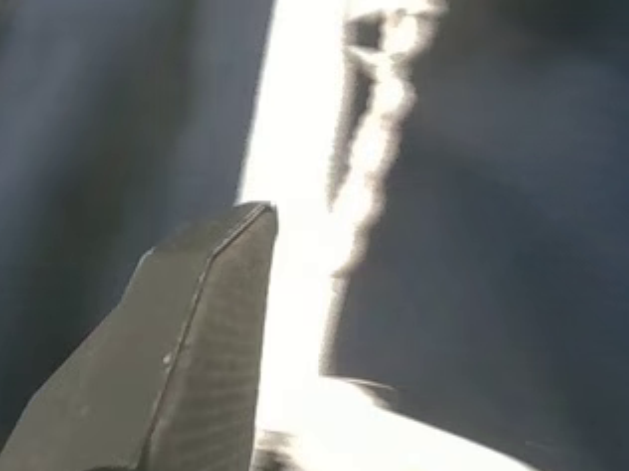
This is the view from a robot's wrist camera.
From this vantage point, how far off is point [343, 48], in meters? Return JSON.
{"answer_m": 0.168}
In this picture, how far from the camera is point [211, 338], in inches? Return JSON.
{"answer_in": 3.0}
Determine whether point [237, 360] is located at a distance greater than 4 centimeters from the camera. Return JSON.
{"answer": true}
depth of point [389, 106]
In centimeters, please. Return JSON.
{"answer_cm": 16.2}
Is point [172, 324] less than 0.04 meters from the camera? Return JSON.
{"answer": false}
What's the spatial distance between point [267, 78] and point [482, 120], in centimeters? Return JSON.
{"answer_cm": 4.7}
